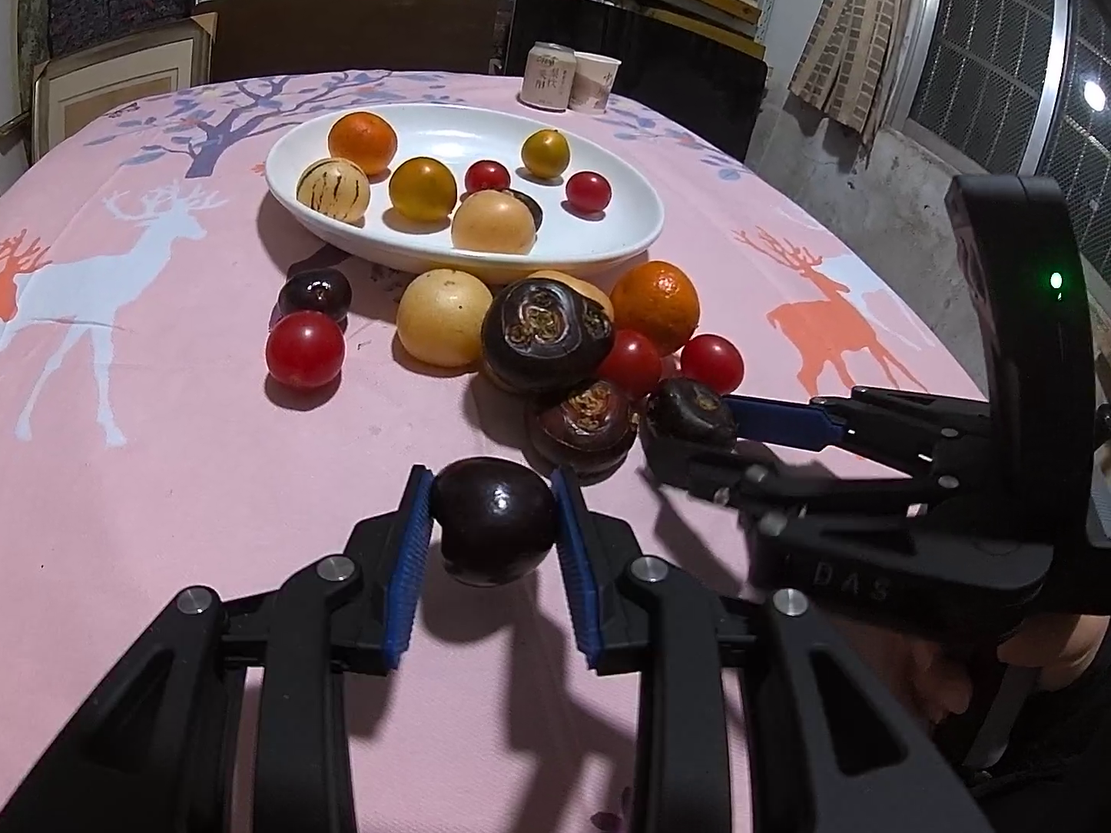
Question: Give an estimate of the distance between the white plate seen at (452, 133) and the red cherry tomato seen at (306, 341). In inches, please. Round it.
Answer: 11in

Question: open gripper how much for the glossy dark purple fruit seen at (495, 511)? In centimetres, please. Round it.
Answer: 3cm

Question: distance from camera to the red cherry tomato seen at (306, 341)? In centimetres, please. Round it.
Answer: 16cm

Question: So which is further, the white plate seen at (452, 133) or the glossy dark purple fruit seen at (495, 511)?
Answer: The white plate

